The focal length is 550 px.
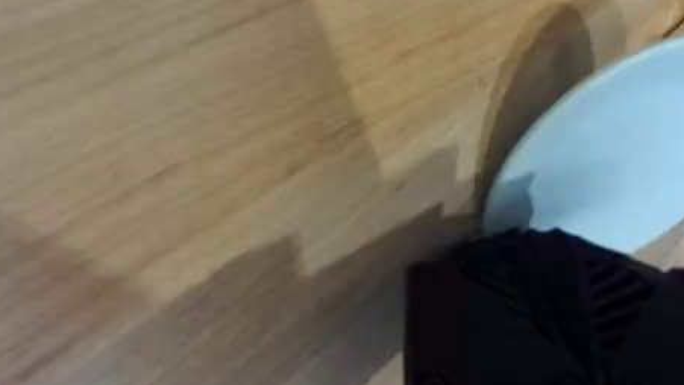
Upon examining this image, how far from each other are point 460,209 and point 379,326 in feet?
0.146

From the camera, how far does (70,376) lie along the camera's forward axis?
103 mm

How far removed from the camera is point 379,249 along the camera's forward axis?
0.155m

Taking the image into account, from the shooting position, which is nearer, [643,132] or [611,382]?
[611,382]

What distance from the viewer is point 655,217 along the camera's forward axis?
0.659ft

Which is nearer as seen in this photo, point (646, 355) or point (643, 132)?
point (646, 355)

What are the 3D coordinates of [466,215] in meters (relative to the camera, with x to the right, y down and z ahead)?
(0.039, 0.007, 0.171)

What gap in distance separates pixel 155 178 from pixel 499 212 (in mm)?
120

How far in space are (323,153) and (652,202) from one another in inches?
5.53

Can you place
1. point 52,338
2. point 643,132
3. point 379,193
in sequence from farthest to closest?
point 643,132, point 379,193, point 52,338

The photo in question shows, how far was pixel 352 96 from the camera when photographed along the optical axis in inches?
4.92

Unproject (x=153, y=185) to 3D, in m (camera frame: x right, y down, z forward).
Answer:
(-0.033, -0.001, 0.100)

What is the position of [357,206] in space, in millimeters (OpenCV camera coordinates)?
(4, 4, 141)

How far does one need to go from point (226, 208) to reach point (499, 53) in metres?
0.094

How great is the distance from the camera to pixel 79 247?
0.095 m

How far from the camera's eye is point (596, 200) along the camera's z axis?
0.191 metres

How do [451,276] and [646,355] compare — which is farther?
[451,276]

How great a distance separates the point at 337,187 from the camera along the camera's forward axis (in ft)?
0.437

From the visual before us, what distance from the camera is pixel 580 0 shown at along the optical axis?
0.595 ft

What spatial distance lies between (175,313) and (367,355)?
0.250ft

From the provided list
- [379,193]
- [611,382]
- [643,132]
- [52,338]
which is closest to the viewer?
[52,338]

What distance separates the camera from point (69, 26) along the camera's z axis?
82 millimetres
